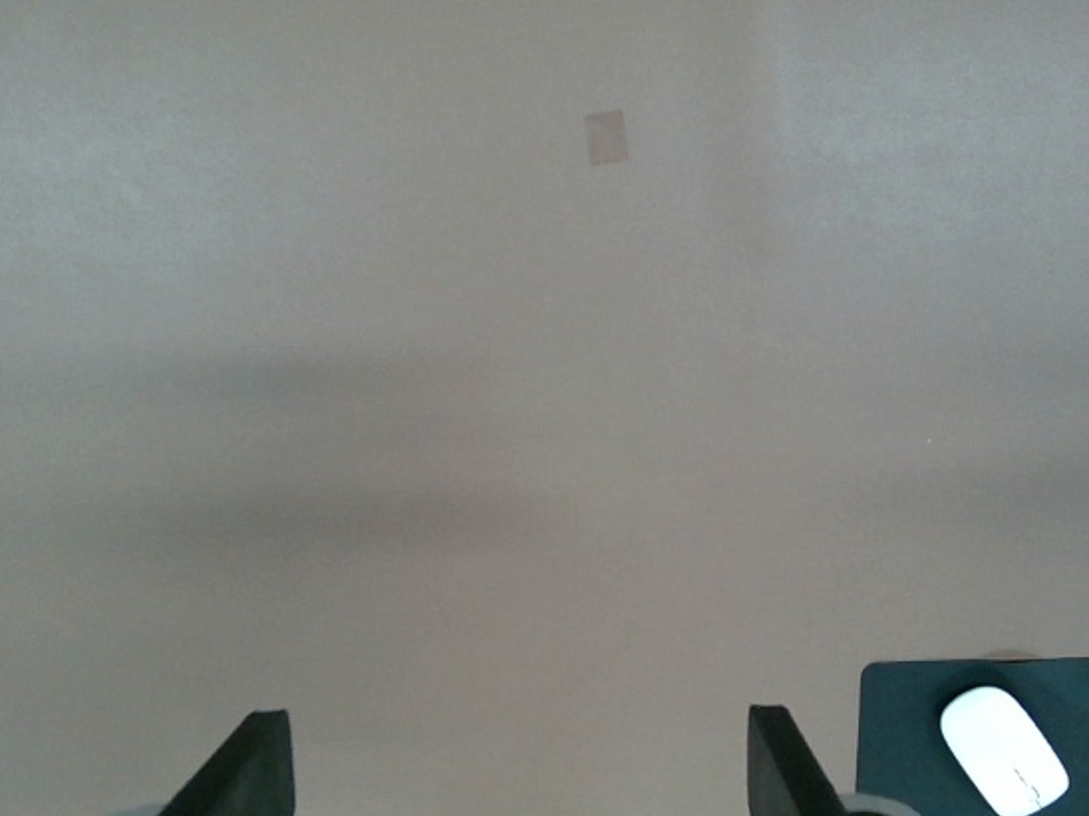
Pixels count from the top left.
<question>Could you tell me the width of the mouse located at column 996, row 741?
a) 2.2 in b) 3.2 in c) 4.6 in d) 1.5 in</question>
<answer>a</answer>
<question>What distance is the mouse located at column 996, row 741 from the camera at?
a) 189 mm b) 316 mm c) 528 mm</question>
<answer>c</answer>
